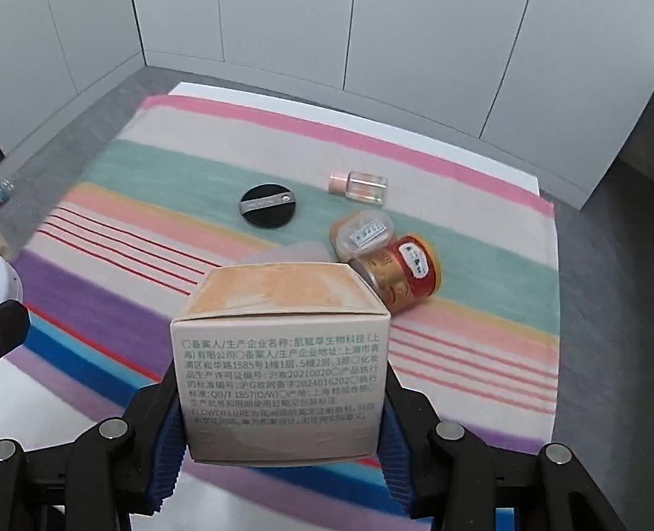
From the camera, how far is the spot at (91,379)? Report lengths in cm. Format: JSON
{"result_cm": 27.1}
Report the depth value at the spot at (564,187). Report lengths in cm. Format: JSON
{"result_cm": 109.8}
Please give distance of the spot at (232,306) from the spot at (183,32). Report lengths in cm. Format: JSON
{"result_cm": 150.4}
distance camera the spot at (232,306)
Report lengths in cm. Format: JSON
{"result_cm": 9.0}
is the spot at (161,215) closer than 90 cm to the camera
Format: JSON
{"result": true}
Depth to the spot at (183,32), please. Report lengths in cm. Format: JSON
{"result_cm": 119.4}
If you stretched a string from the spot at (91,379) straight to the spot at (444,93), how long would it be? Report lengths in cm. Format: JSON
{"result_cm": 113.8}
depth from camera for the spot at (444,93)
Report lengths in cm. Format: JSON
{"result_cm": 104.8}
